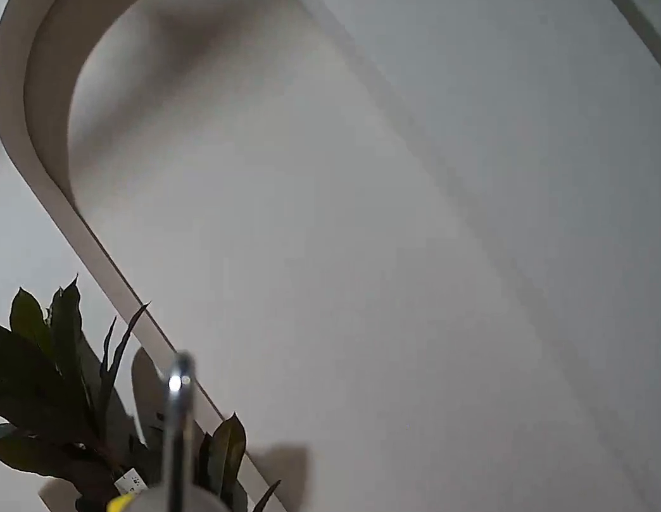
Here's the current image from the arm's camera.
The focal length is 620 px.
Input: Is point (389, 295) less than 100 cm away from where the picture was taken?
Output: No.
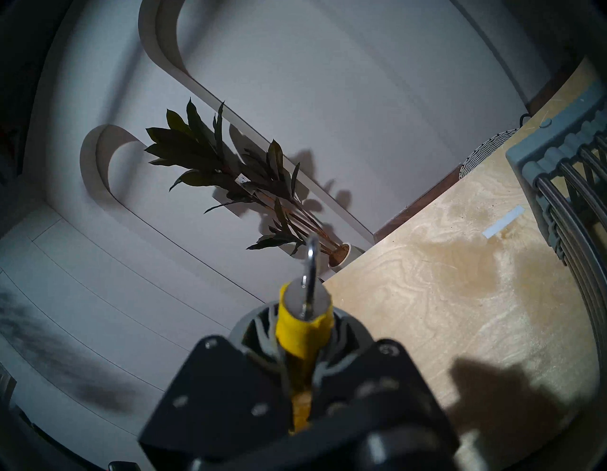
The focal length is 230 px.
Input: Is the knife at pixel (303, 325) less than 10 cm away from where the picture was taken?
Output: Yes.
